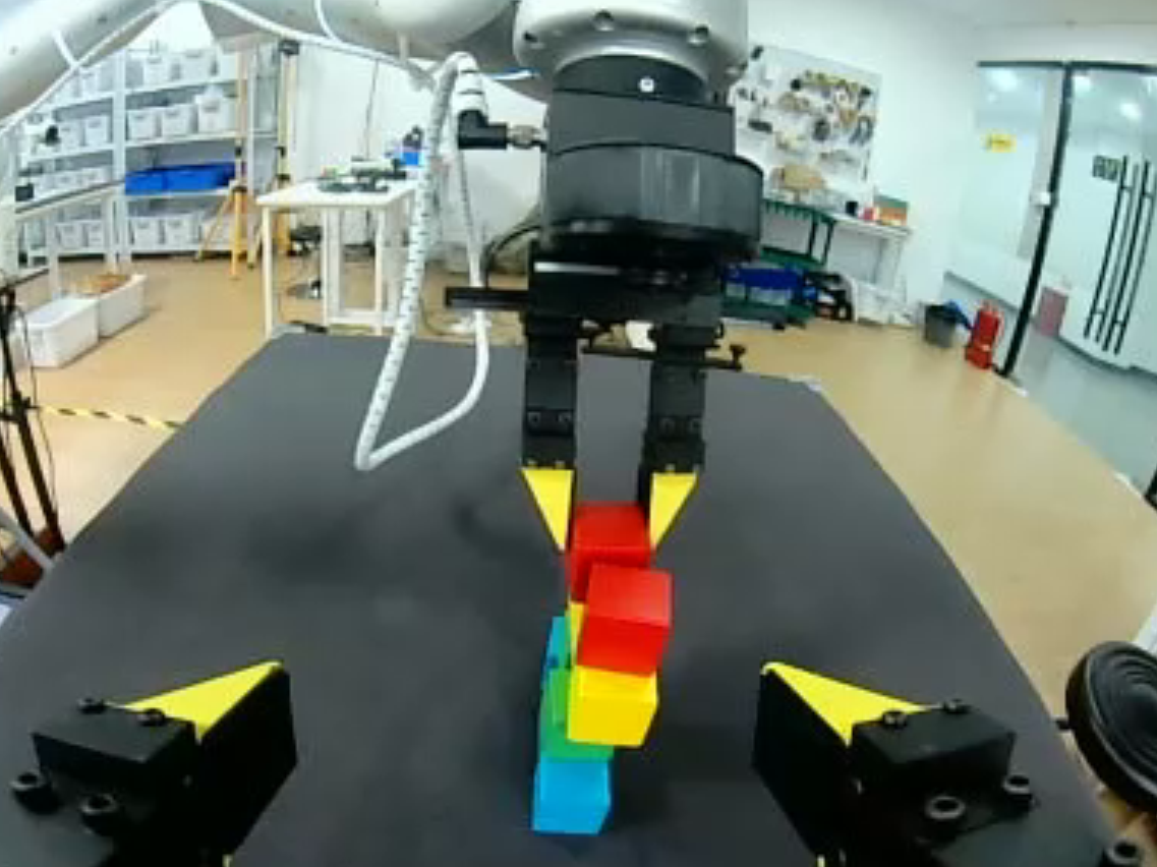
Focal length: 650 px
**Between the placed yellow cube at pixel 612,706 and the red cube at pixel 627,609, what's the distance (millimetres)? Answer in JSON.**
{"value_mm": 39}

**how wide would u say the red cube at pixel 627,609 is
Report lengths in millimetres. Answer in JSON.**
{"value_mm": 31}

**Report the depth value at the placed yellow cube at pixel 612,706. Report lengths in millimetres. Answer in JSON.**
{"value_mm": 225}

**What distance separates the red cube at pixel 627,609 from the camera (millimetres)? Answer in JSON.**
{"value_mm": 223}

